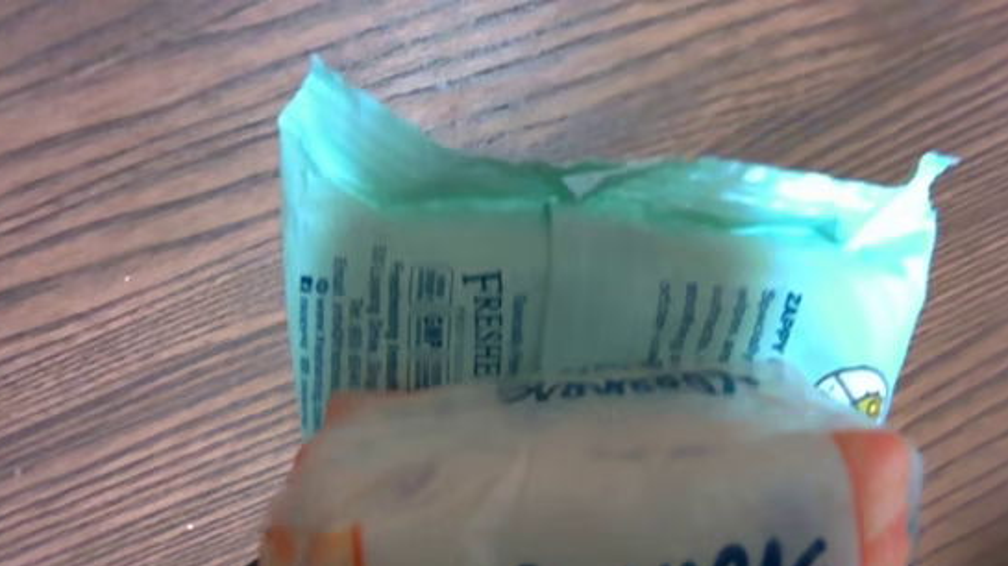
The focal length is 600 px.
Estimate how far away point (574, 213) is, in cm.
16.3
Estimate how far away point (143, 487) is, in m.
0.17
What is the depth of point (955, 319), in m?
0.19
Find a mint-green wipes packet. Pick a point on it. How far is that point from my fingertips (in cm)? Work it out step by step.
Where the fingertips would meet: pixel (563, 547), depth: about 9.5 cm
Mint-green wipes packet: pixel (483, 267), depth: about 15.2 cm
Forward = object depth - fingertip depth = 15.2 - 9.5 = 5.7 cm
Right of the fingertips: about -2.1 cm
Down from the fingertips: about -5.1 cm
Total distance = sqrt(forward^2 + right^2 + down^2) = sqrt(5.7^2 + (-2.1)^2 + (-5.1)^2) = 7.9 cm
